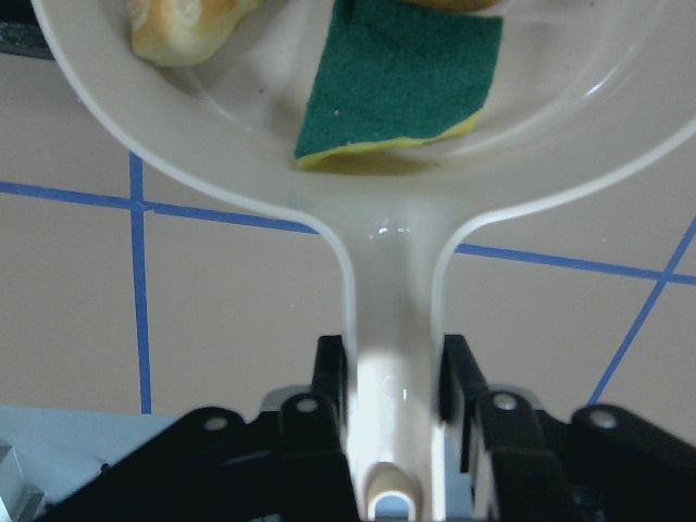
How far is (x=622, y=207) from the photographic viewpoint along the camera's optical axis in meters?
0.43

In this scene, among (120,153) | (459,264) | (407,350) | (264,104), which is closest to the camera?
(407,350)

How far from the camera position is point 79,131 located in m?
0.36

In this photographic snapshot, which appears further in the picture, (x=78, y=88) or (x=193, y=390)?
(x=193, y=390)

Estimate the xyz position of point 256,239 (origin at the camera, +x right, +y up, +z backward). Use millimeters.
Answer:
(-79, 17, -412)

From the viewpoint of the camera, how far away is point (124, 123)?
0.491ft

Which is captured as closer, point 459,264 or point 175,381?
point 459,264

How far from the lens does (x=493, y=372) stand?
0.49 metres

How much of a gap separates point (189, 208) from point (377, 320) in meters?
0.29

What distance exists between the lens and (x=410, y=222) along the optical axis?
0.15 metres

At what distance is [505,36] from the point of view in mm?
184

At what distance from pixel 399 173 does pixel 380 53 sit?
1.71 inches

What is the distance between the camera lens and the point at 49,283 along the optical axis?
1.367 ft

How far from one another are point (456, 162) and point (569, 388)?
0.41 meters

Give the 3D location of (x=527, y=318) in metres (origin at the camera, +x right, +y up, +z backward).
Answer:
(0.162, -0.054, -0.465)

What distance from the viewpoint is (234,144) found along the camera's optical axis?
0.18 m

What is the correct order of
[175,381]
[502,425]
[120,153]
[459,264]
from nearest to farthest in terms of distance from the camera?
[502,425]
[120,153]
[459,264]
[175,381]

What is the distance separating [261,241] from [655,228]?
33.9 cm

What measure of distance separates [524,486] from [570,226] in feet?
1.28

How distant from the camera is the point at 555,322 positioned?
0.47m

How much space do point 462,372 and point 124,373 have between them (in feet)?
1.37

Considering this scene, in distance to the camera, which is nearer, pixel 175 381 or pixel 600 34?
pixel 600 34

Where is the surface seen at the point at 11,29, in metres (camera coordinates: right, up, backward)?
(-0.210, 0.141, -0.307)
